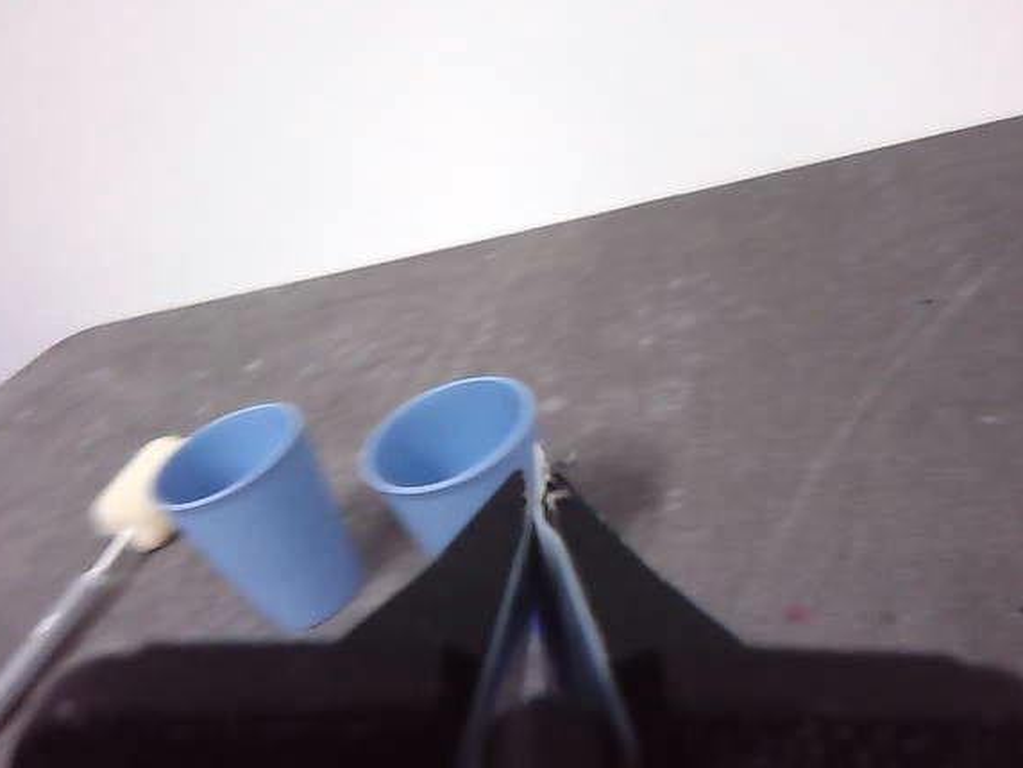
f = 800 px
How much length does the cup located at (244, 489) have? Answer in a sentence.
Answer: End to end, the cup located at (244, 489) spans about 123 mm.
